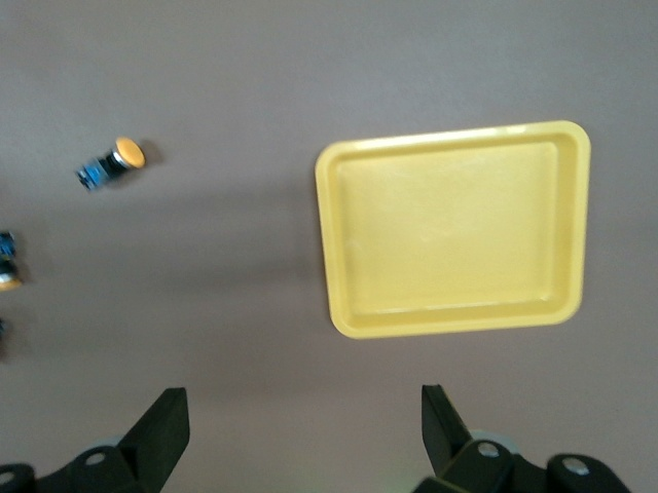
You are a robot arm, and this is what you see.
- Measure pixel (148, 448) to pixel (118, 478), straight line. Measure in cm. Use a full sentence.
- Measured in 3D, the distance from pixel (148, 448) to pixel (118, 478) is 2.3 cm.
- Give the depth of pixel (344, 329) relative to the camera. Measure in cm. Use a full sentence.
- Pixel (344, 329) sits 54.9 cm from the camera.
- Is pixel (398, 260) less than 20 cm out from the lens? Reply YES or NO.
- NO
- how far away is pixel (118, 478) from the camera in this shot
Measure in cm. Use a full sentence.
- Relative to the camera, pixel (118, 478) sits at a depth of 9.5 cm.
